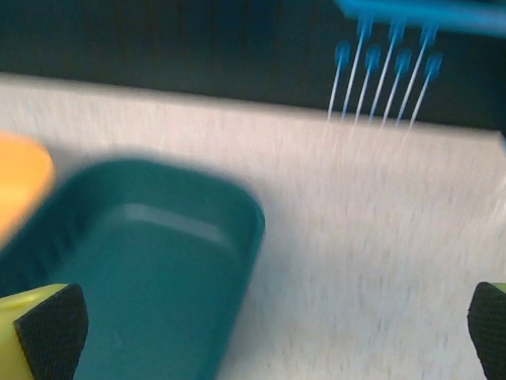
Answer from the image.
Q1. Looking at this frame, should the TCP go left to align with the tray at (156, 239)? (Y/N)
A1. Y

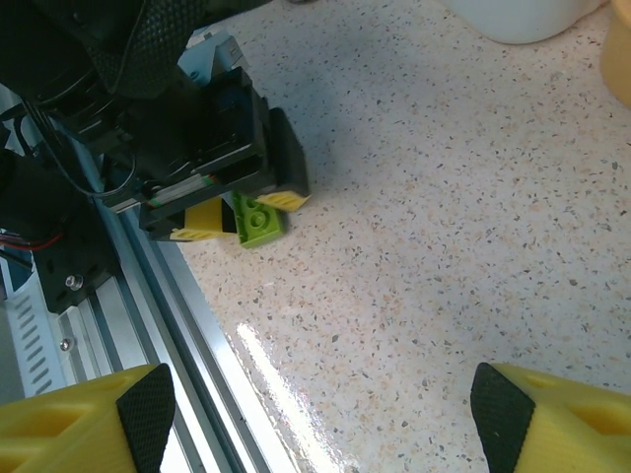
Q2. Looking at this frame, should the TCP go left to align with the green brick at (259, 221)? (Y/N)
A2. Y

